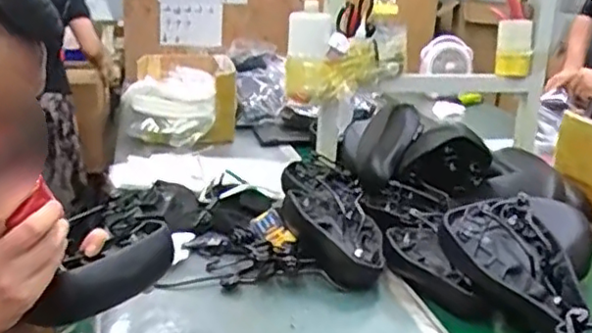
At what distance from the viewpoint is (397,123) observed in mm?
1543

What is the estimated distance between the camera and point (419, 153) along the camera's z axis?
1.45 metres

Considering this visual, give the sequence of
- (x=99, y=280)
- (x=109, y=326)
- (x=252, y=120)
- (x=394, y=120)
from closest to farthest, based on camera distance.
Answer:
(x=99, y=280) → (x=109, y=326) → (x=394, y=120) → (x=252, y=120)

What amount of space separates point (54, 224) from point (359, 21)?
3.349 feet

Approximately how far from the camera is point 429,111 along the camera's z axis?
2733 mm

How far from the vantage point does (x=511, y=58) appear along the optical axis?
1.61m

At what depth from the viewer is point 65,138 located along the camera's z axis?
2.60 meters

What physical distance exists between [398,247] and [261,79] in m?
1.37

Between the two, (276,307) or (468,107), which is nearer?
(276,307)

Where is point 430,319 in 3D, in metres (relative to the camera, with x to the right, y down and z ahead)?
(0.225, 0.256, 1.076)

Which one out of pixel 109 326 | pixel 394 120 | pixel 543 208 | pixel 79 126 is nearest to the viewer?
pixel 109 326

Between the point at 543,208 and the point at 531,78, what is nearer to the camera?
the point at 543,208

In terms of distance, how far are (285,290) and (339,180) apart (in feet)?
1.13

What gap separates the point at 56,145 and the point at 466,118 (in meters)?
1.73

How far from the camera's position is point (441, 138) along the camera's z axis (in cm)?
140.9

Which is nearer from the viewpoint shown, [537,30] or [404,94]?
[537,30]

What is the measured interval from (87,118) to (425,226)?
181.6 cm

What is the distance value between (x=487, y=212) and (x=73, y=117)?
199.3cm

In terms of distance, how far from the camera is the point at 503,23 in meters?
1.61

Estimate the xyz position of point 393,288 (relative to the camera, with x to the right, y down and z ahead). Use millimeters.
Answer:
(175, 219, 1159)

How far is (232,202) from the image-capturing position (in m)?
1.41

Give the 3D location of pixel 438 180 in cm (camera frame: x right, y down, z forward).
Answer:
(31.6, 3.1, 142.8)

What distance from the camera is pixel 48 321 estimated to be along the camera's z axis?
730mm
